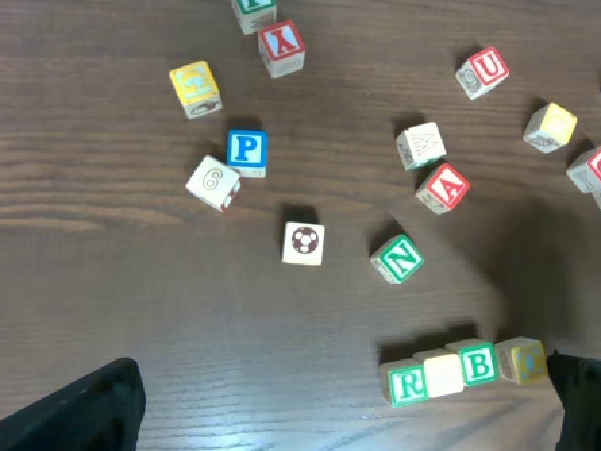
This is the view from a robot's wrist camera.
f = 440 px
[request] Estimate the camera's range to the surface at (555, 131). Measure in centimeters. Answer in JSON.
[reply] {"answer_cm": 37.1}
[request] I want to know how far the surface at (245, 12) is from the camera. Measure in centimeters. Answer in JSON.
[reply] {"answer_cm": 36.6}
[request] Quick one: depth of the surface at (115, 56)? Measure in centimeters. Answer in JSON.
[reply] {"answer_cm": 38.3}
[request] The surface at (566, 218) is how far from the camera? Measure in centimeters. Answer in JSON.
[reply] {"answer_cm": 39.3}
